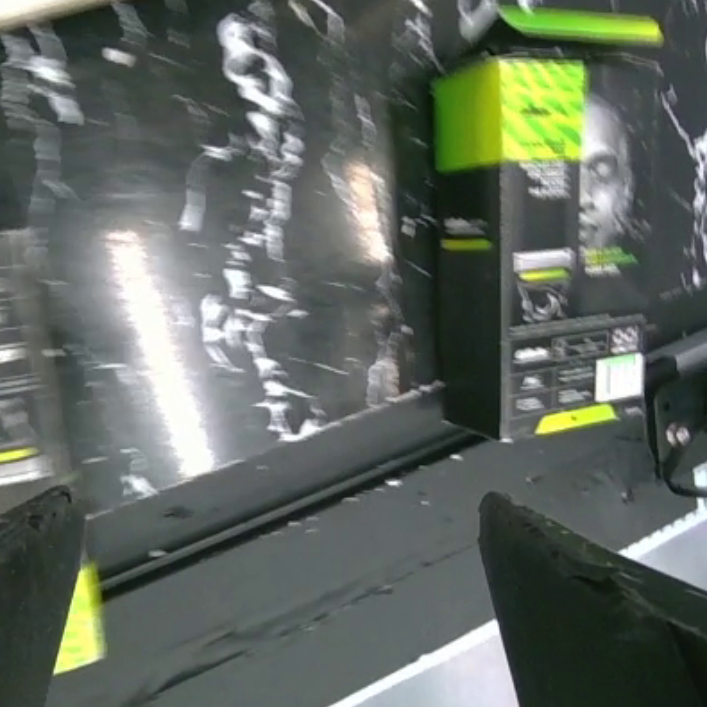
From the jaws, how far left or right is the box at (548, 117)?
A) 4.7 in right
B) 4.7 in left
A
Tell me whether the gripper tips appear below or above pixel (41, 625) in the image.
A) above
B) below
A
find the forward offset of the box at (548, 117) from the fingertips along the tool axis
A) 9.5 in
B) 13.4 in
A
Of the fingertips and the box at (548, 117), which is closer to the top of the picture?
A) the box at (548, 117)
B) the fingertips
A
